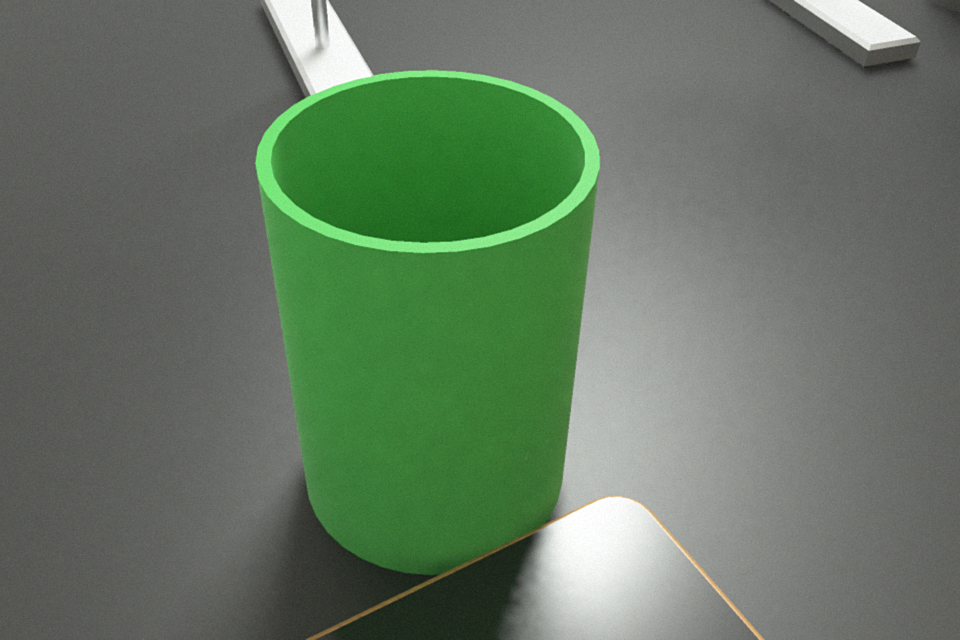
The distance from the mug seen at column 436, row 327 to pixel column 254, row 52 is 32 cm.
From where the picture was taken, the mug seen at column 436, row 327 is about 19 cm away.
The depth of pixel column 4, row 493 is 26 cm.
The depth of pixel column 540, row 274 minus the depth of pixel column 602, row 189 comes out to -19 cm.
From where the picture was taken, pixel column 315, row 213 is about 23 cm away.
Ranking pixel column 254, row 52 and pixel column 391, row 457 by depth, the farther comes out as pixel column 254, row 52.
